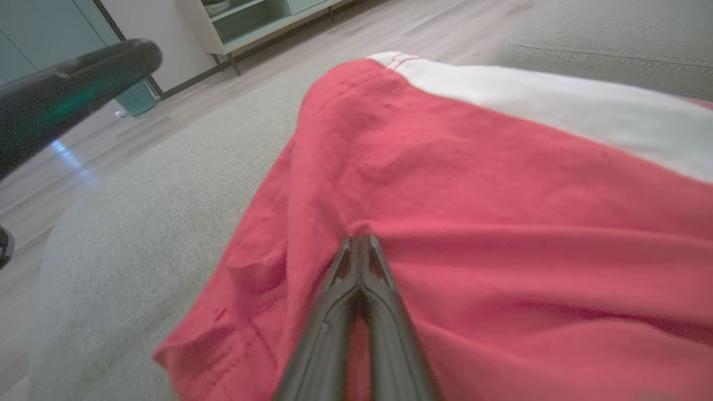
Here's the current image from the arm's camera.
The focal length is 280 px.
Distance from the surface at [118, 328] to the surface at [148, 341]? Measure in millimeters. Answer: About 37 millimetres
What's the length of the vector from the surface at [199, 190] to the surface at [240, 30]? Measure in millimeters. Answer: About 2095 millimetres
Is it the surface at [252, 171] or the surface at [118, 328] that's closer to the camera? Answer: The surface at [118, 328]
The surface at [164, 235] — depth? Measure in millimeters. Answer: About 220 millimetres
What distance is there between the surface at [164, 235] and the surface at [175, 289]? Measure in millimeters. Answer: About 69 millimetres
From the camera, how far is the surface at [175, 289]? Measure in millimeters. Answer: About 174 millimetres
What's nearer the camera in this picture, the surface at [240, 30] or the surface at [148, 341]? Answer: The surface at [148, 341]
